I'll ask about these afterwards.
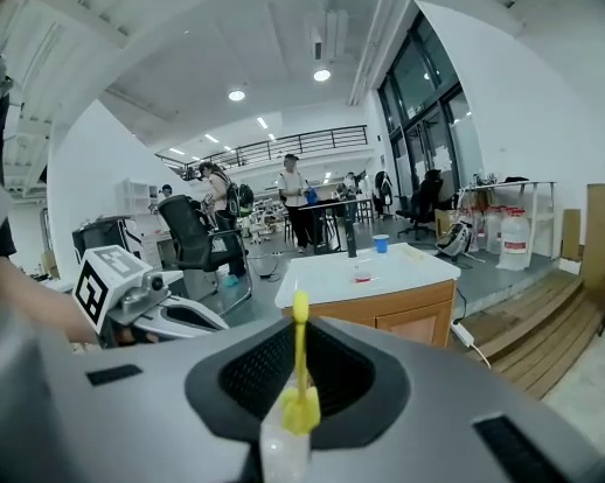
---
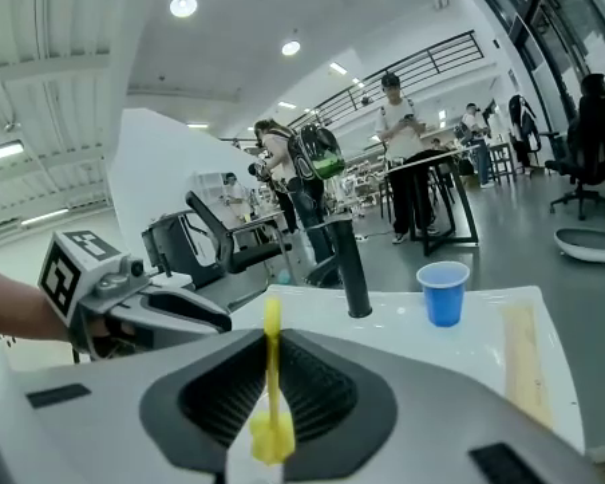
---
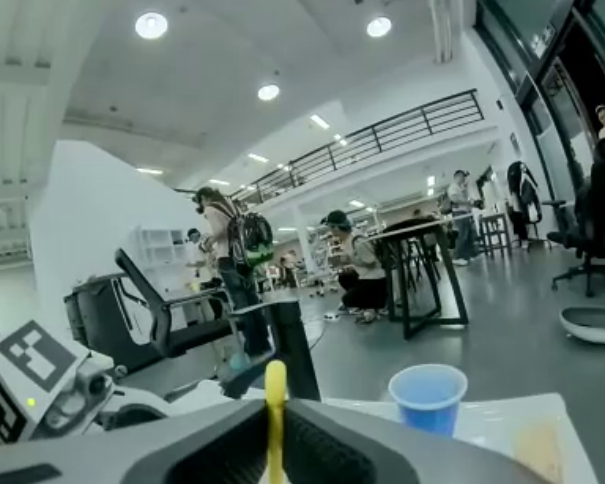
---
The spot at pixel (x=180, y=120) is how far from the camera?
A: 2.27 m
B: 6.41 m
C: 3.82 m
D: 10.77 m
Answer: B
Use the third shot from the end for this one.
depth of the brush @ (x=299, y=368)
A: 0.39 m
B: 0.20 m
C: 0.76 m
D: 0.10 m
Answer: D
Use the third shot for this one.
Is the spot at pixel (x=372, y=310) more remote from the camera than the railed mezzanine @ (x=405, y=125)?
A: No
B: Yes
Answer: A
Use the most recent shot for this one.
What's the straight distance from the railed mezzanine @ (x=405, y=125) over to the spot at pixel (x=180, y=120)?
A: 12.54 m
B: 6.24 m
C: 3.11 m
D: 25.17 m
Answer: B
